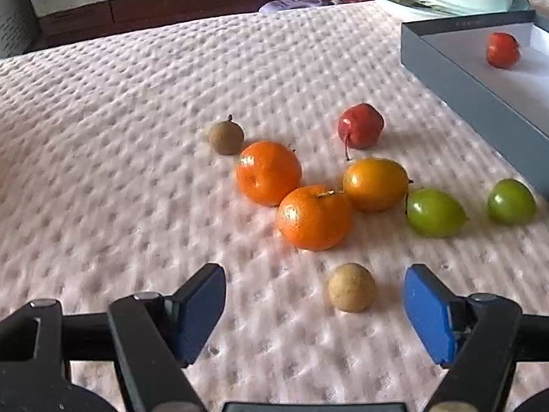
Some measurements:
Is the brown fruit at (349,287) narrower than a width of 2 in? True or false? true
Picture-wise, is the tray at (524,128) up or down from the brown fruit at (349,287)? up
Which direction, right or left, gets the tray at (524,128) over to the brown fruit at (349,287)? left
